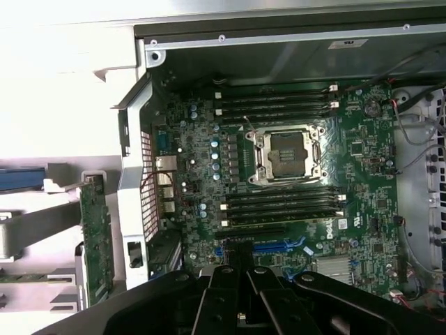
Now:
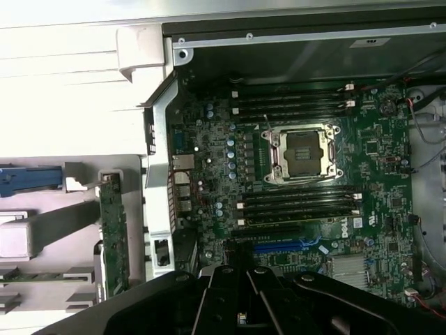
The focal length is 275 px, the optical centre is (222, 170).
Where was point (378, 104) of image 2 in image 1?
[362, 105]
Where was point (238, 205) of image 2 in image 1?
[222, 206]
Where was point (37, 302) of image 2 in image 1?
[23, 303]
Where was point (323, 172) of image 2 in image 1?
[307, 173]
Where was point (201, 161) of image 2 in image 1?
[184, 162]
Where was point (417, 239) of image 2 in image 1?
[402, 240]
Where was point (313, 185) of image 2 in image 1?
[298, 187]
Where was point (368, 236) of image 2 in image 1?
[353, 237]
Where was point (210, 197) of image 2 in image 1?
[194, 198]
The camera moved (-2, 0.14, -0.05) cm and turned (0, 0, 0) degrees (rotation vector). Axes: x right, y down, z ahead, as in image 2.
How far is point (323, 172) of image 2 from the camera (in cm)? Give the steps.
In image 1: (307, 173)
Lens distortion: small
With the camera's turn undone = (307, 173) rotated by (0, 0, 0) degrees = (307, 173)
Disparity in x = 307 − 323 = -16 px
Pixels from centre = 307 − 222 = 85 px
Depth = (focal length × move right − pixels from centre × move ahead) / disparity = (275 × (-2) − 85 × (-0.05)) / (-16) = (-550 − (-4.25)) / (-16) = -545.75 / (-16) = 34.1 cm
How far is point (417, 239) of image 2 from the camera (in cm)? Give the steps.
In image 1: (402, 240)
Lens distortion: small
With the camera's turn undone = (402, 240) rotated by (0, 0, 0) degrees = (402, 240)
Disparity in x = 402 − 417 = -15 px
Pixels from centre = 402 − 222 = 180 px
Depth = (focal length × move right − pixels from centre × move ahead) / disparity = (275 × (-2) − 180 × (-0.05)) / (-15) = (-550 − (-9)) / (-15) = -541 / (-15) = 36.1 cm
